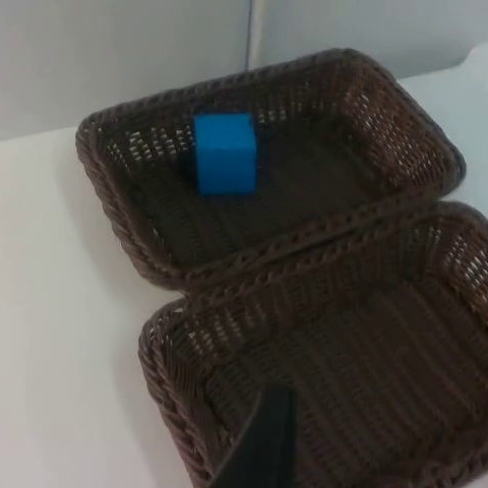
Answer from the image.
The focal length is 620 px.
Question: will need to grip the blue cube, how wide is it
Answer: The blue cube: about 4.9 centimeters.

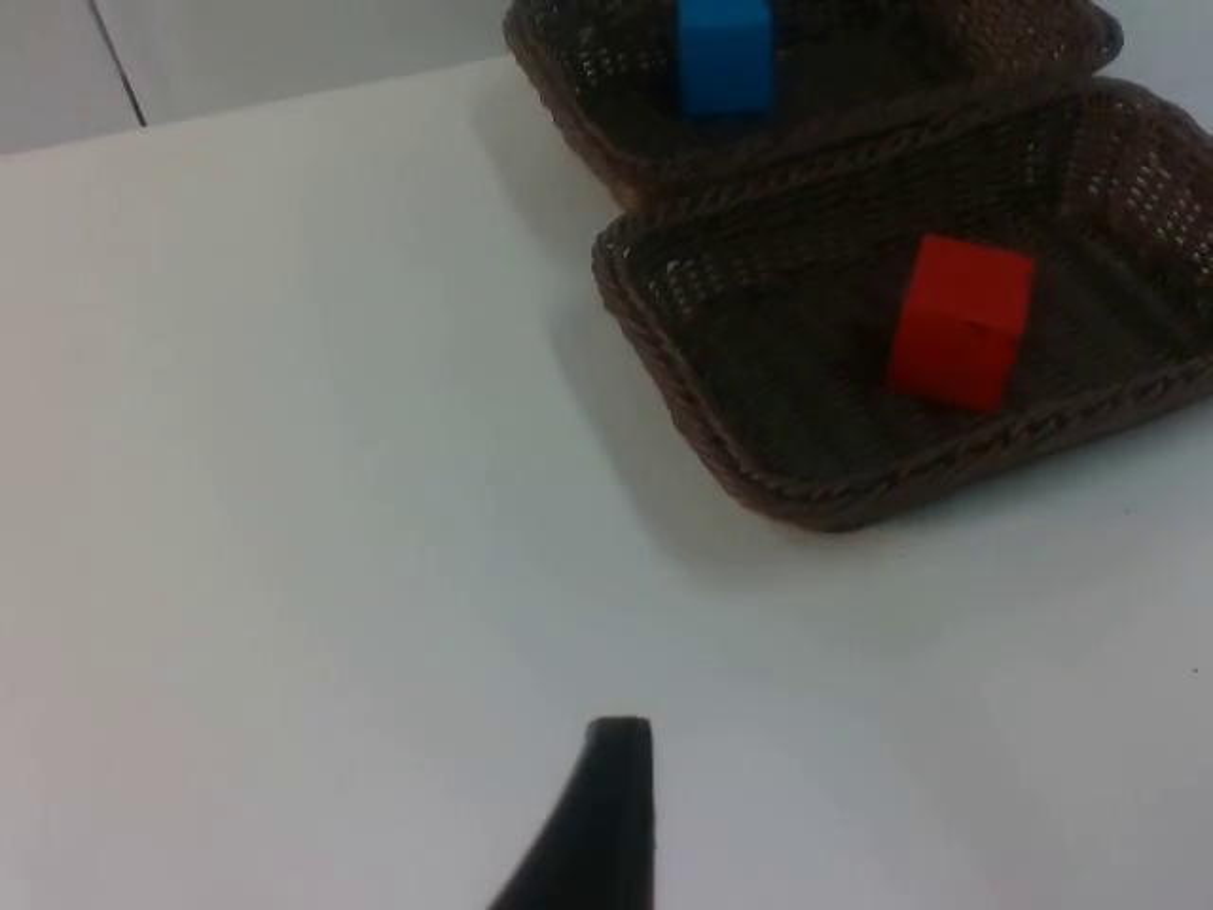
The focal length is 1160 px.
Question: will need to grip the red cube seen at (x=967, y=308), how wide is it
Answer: The red cube seen at (x=967, y=308): about 4.8 centimeters.

